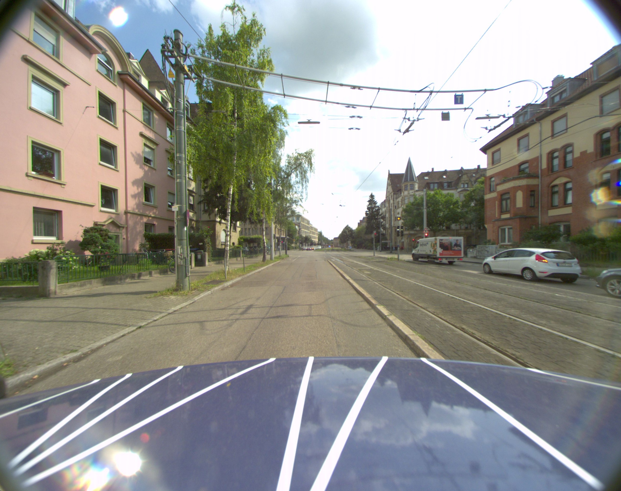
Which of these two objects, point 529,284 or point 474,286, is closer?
point 474,286

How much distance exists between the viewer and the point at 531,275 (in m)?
9.33

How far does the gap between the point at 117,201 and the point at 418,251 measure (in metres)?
25.1

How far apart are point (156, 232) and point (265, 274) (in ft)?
39.4

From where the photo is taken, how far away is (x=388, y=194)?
73550 millimetres

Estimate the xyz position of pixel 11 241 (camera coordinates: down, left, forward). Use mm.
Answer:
(-289, 13514, 9809)

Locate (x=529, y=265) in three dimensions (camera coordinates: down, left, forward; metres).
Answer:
(0.78, -9.39, 9.41)

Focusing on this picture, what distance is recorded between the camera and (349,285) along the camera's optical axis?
27.9 ft

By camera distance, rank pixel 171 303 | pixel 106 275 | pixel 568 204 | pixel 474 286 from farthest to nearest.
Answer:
pixel 568 204
pixel 106 275
pixel 474 286
pixel 171 303

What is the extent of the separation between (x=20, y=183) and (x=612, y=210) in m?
37.7

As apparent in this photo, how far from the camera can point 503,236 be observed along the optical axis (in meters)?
25.5

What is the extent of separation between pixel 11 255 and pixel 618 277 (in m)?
22.7

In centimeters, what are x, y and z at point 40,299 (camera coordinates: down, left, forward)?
(146, 767, 616)

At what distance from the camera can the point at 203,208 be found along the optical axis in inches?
1018

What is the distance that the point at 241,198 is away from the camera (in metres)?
21.1

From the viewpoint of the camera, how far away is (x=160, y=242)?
1588 centimetres

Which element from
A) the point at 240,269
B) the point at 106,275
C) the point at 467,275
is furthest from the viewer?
the point at 240,269

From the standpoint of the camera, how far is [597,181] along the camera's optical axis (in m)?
18.0

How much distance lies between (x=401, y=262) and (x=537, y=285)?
10.3 m

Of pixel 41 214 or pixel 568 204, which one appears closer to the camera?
pixel 41 214

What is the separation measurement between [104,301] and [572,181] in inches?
1310

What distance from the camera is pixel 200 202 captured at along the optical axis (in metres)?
22.6
